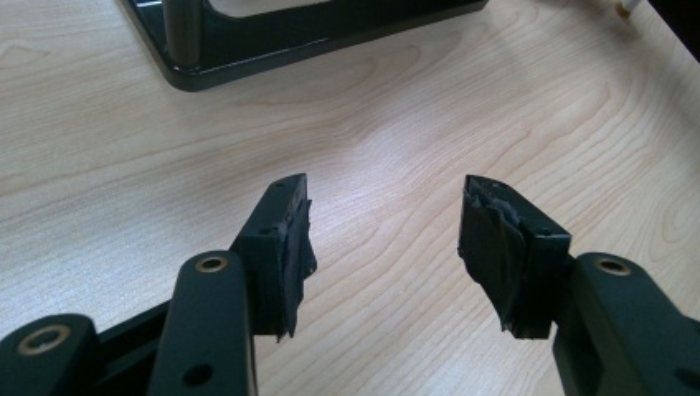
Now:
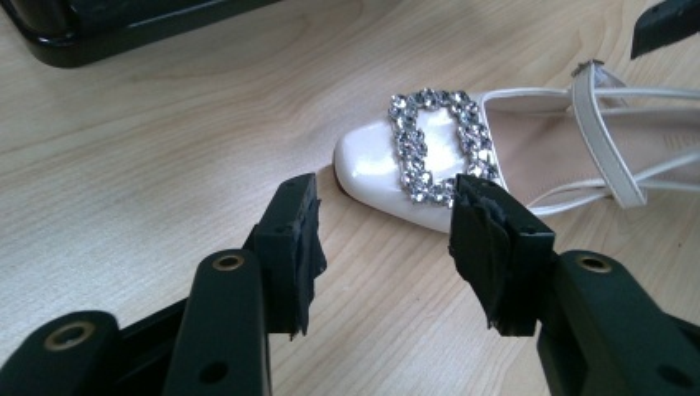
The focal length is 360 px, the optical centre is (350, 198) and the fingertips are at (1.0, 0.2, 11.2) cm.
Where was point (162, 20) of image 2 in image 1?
[265, 57]
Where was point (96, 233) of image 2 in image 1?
[193, 231]
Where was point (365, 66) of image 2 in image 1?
[421, 104]
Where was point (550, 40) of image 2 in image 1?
[581, 89]
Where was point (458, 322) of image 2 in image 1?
[495, 333]
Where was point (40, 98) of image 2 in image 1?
[169, 114]
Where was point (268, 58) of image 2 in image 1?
[342, 92]
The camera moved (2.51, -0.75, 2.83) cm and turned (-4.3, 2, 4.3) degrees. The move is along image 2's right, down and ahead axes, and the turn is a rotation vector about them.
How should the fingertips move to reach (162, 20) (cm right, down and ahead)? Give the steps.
Same point in image 1: (265, 57)
Lens distortion: small
Corrected for the turn = (265, 57) rotated by (4.3, -2, -4.3) degrees = (237, 31)
Shift in x = 237 - 162 = 75 px
Pixels from centre = 237 - 350 = -113 px
Depth = (focal length * move right - pixels from centre * move ahead) / shift = (360 * 2.51 - (-113) * 2.83) / 75 = (903.6 - (-319.79)) / 75 = 1223.39 / 75 = 16.3 cm
Right of the camera = (x - centre x) * depth / focal length = (162 - 350) * 16.3 / 360 = -8.5 cm
Down from the camera = (y - centre y) * depth / focal length = (20 - 198) * 16.3 / 360 = -8.1 cm
Offset = (right, down, depth) - fingertips = (-8.5, -8.1, 16.3) - (1.0, 0.2, 11.2) = (-9.5, -8.3, 5.1) cm
Would closing now pinch that exact spot? no
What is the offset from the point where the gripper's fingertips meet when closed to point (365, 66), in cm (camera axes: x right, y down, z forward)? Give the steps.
Same point in image 1: (421, 104)
Lens distortion: small
Corrected for the turn = (421, 104) rotated by (4.3, -2, -4.3) degrees = (401, 70)
Shift in x = 401 - 365 = 36 px
Pixels from centre = 401 - 350 = 51 px
Depth = (focal length * move right - pixels from centre * move ahead) / shift = (360 * 2.51 - 51 * 2.83) / 36 = (903.6 - 144.33) / 36 = 759.27 / 36 = 21.1 cm
Right of the camera = (x - centre x) * depth / focal length = (365 - 350) * 21.1 / 360 = 0.9 cm
Down from the camera = (y - centre y) * depth / focal length = (66 - 198) * 21.1 / 360 = -7.7 cm
Offset = (right, down, depth) - fingertips = (0.9, -7.7, 21.1) - (1.0, 0.2, 11.2) = (-0.1, -7.9, 9.9) cm
Would closing now pinch that exact spot? no
